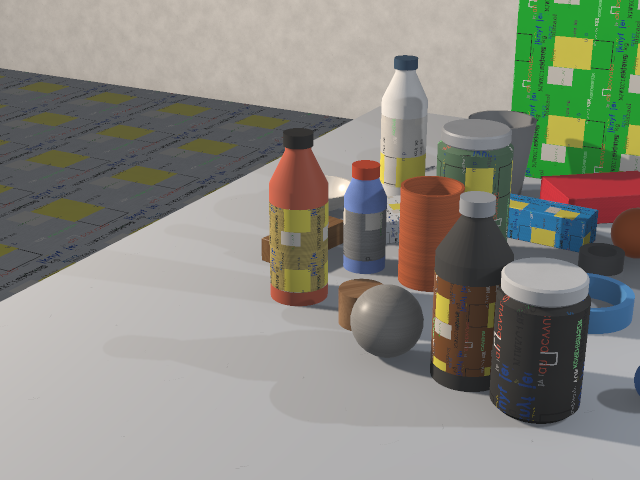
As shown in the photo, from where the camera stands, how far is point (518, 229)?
1.240 metres

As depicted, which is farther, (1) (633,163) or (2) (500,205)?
(1) (633,163)

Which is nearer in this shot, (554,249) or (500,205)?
(500,205)

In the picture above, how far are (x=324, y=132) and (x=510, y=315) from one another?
3063 mm

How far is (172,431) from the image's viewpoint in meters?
0.861

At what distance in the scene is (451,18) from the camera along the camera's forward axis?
3.718m

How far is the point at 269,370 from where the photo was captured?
0.955 m

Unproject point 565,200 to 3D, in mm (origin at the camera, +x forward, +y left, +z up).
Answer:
(1283, -295, 47)

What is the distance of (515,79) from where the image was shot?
1.417 metres

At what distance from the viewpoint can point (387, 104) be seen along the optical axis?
1340 mm

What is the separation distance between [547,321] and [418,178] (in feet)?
1.084

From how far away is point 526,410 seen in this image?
0.864 meters

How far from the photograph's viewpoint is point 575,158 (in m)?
1.418

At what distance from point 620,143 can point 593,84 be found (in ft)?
0.278

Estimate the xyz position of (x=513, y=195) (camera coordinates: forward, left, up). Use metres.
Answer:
(1.273, -0.231, 0.053)

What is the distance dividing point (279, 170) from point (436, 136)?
63.8 cm

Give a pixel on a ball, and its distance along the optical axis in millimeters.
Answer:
[387, 321], 939 millimeters

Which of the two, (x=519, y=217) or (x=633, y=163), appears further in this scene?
(x=633, y=163)
